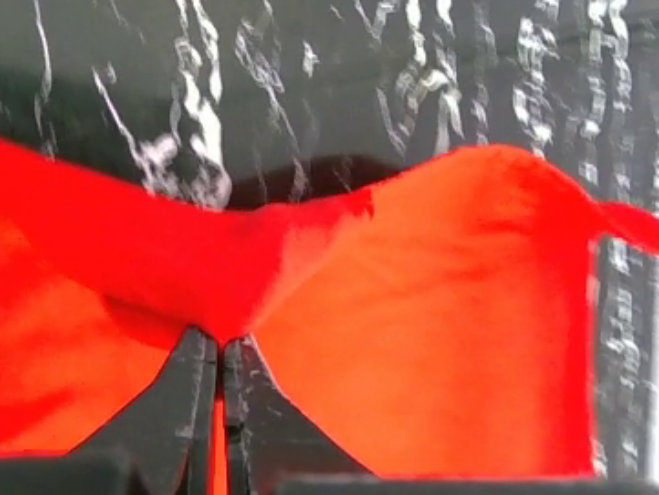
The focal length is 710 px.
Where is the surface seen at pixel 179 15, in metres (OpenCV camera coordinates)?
(-0.072, -0.112, 0.337)

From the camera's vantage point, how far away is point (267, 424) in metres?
0.091

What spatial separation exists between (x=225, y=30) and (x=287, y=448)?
308mm

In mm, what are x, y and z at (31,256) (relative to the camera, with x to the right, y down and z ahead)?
(-121, 4, 278)

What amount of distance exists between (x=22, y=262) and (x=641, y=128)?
2.034ft

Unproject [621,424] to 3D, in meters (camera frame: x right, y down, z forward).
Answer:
(0.278, 0.171, 0.725)

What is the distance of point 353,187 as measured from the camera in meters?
0.432

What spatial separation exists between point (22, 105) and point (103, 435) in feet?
0.776

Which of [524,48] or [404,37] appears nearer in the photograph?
[404,37]

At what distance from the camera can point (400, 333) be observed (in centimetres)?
43.6

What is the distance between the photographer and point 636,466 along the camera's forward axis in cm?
75.5

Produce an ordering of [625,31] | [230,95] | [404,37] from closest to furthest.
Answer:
1. [230,95]
2. [404,37]
3. [625,31]

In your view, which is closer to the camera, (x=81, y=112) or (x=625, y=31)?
(x=81, y=112)

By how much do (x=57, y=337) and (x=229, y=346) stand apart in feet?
0.610

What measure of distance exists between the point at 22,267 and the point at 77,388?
0.188 ft

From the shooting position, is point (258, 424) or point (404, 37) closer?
point (258, 424)

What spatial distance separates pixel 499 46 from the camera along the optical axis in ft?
1.761

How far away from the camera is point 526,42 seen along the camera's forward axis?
0.563m

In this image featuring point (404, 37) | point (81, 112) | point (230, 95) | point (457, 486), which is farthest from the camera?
point (404, 37)

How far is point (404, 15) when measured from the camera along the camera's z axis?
0.458 m

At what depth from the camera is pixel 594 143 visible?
0.650 meters

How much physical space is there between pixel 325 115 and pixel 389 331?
132mm

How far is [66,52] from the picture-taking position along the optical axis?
11.65 inches
